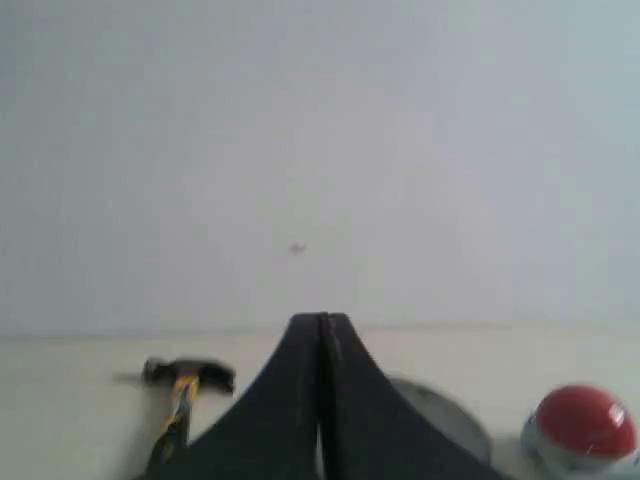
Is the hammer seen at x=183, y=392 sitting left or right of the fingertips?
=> To line up with the hammer seen at x=183, y=392, the gripper must shift left.
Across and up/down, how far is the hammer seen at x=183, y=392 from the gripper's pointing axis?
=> In the gripper's own frame, pointing the fingers straight at the hammer seen at x=183, y=392 calls for a shift of 14.0 cm left and 27.4 cm down.
